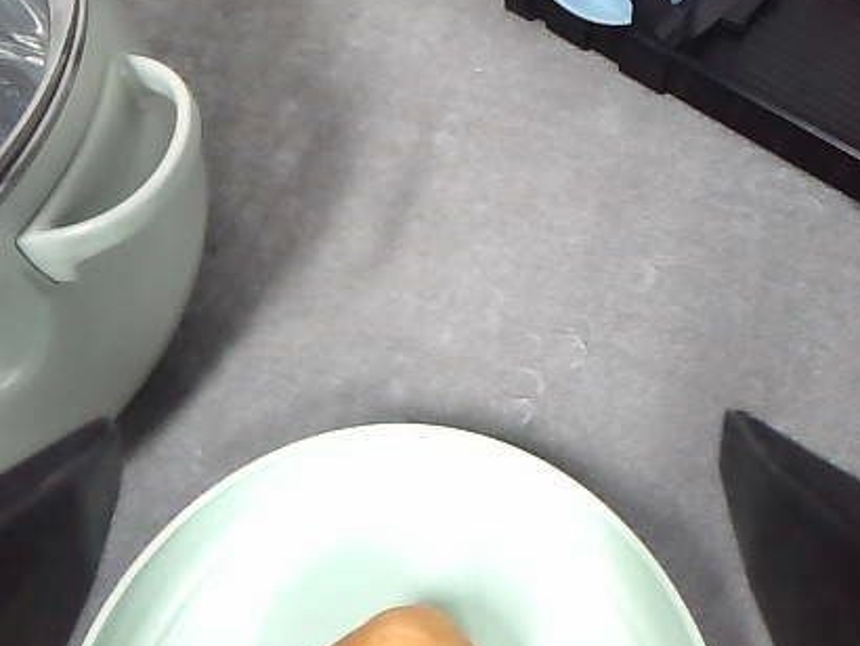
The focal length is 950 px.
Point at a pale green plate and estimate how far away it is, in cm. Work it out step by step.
Position in the image: (349, 525)
Endpoints: (124, 575), (663, 575)
Size in pixels = 663 − 124 = 539 px
Physical size ≈ 17.0 cm
Distance = focal length × physical size ÷ size in pixels = 950 × 17.0 ÷ 539 = 30.0 cm
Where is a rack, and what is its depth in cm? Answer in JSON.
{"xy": [814, 49], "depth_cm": 41.5}
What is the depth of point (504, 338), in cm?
36.6
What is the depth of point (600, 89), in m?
0.427
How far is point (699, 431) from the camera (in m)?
0.337
